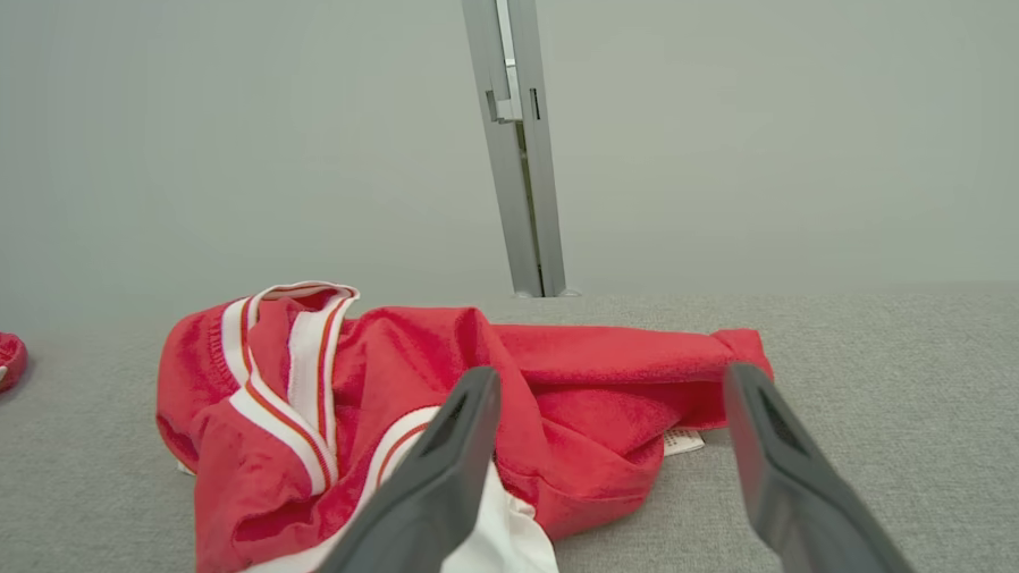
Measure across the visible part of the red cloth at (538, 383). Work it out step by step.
Real size: about 26.2 cm
Edges: (188, 468), (753, 331)
Size in the image = sqrt((753 - 188)^2 + (468 - 331)^2) = 581 px
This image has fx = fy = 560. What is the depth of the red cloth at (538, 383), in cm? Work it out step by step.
Depth = focal length * real size / size in the image = 560 * 26.2 / 581 = 25.3 cm
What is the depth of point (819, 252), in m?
0.738
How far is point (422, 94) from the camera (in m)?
0.682
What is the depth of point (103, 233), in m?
0.814
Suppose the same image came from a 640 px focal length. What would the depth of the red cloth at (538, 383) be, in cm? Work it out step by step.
Depth = focal length * real size / size in the image = 640 * 26.2 / 581 = 28.9 cm
